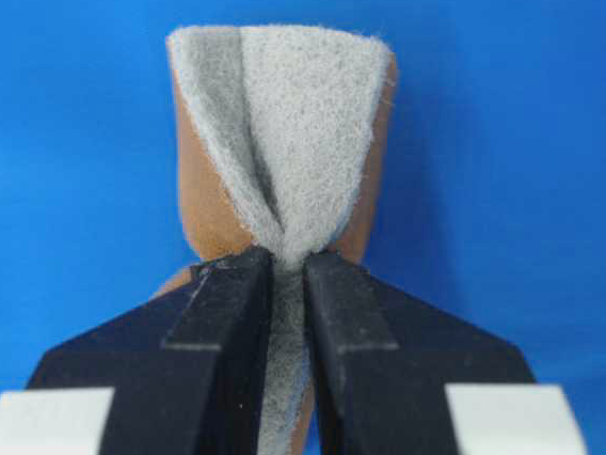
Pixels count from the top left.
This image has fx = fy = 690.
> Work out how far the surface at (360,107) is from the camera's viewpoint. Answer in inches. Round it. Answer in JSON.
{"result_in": 6}
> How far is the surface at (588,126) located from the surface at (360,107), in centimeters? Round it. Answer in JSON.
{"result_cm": 7}
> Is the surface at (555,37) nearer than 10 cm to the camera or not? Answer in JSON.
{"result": false}
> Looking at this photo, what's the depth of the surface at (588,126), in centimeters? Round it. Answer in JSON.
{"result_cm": 19}
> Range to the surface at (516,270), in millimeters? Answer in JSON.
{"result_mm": 187}
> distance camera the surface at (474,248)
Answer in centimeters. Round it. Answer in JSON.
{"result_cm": 19}
